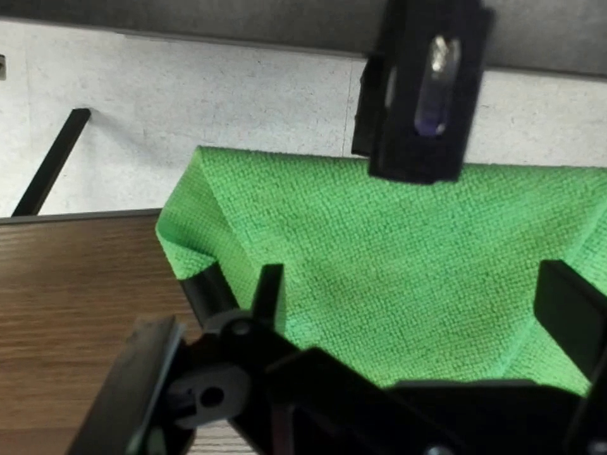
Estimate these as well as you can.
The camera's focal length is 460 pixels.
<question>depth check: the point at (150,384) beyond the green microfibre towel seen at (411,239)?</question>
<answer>no</answer>
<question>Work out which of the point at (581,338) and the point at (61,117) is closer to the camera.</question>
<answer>the point at (581,338)</answer>
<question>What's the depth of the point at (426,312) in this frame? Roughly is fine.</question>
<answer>20 centimeters</answer>
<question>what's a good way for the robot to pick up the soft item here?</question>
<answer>pinch a raised fold or edge and lift gently</answer>
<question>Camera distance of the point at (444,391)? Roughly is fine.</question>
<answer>9 centimeters</answer>
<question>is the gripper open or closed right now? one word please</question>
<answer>open</answer>
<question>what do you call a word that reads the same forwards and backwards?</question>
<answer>it's called a palindrome, like "level".</answer>
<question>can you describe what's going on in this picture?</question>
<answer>a black gripper is hovering over a bright green cloth that lies partly on a dark brown wooden surface. one corner of the cloth is folded over. behind it there's a pale floor, with some dark bars or edges in view.</answer>
